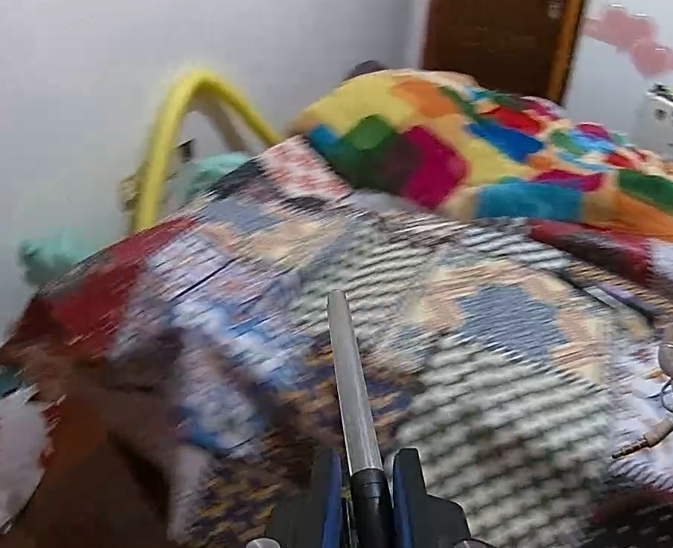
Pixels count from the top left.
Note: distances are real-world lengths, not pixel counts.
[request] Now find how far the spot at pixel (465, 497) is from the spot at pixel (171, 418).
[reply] The segment joining the spot at pixel (171, 418) and the spot at pixel (465, 497) has a length of 27.9 cm.
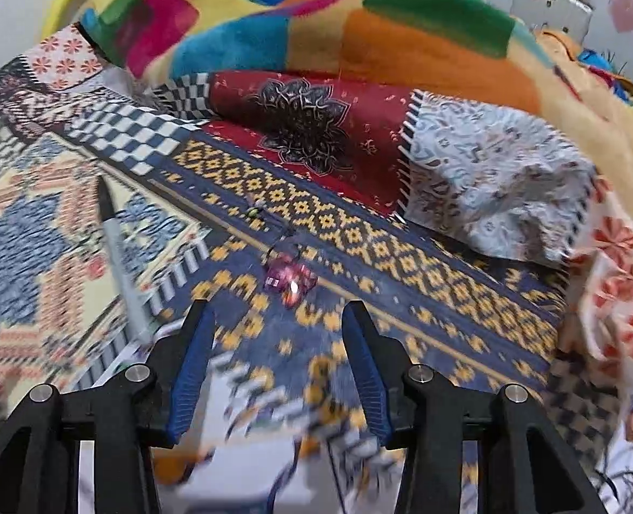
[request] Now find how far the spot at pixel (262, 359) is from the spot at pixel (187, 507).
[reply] The segment joining the spot at pixel (187, 507) and the spot at pixel (262, 359) has a length of 8.3 cm.
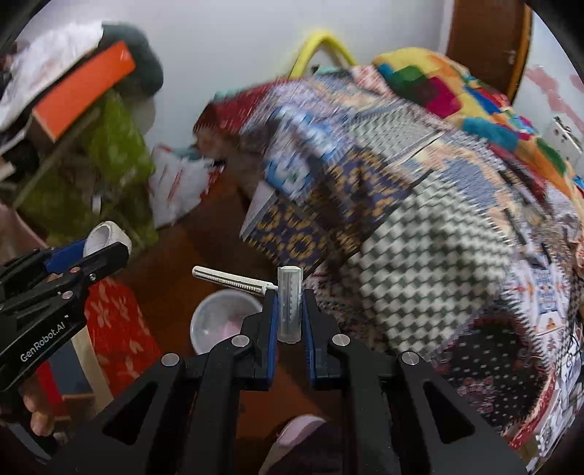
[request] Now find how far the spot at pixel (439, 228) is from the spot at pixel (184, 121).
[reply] The segment joining the spot at pixel (184, 121) and the spot at pixel (439, 228) has a length of 110.3 cm.
